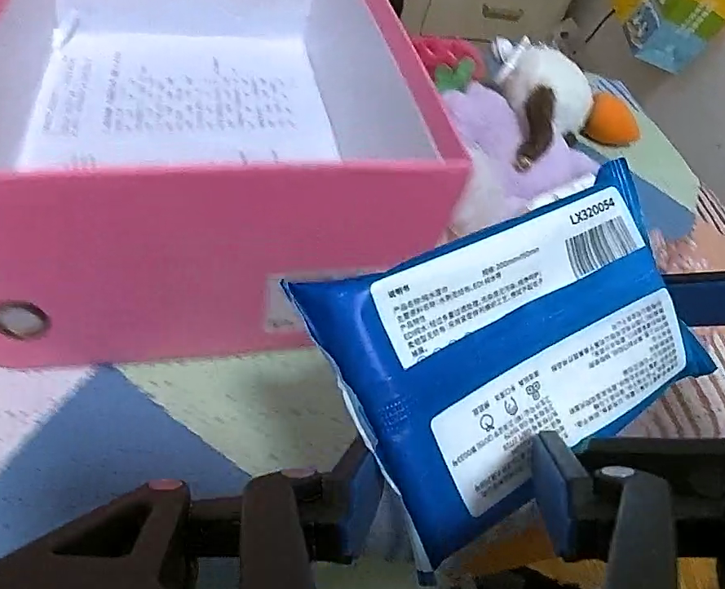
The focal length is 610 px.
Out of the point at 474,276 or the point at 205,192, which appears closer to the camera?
the point at 474,276

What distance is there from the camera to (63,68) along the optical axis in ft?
1.226

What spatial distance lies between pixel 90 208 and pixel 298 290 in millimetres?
88

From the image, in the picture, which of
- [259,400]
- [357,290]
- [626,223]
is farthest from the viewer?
[259,400]

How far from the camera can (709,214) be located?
437 mm

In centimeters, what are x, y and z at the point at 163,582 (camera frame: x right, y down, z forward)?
(-2.8, 3.7, 7.1)

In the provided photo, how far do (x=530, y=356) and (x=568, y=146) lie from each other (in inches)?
11.95

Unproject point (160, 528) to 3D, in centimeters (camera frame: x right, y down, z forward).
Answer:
(-3.1, 3.4, 8.4)

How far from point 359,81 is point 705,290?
0.733 feet

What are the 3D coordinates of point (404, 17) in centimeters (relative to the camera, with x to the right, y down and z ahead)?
(7.3, -58.3, 119.2)

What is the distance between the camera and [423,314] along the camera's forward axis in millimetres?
156

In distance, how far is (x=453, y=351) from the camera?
0.158 m

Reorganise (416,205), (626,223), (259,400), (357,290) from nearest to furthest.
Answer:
(357,290) → (626,223) → (416,205) → (259,400)

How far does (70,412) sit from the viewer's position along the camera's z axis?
235 mm

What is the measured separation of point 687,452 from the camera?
0.116 metres

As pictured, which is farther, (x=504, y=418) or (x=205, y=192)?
(x=205, y=192)

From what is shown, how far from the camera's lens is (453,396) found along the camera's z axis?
0.513ft

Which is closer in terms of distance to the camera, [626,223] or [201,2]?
[626,223]

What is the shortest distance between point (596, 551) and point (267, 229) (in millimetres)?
153

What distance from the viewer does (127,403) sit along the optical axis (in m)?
0.244

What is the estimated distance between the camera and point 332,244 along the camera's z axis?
226mm

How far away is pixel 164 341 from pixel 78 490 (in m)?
0.073

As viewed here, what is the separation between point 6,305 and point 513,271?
0.187m
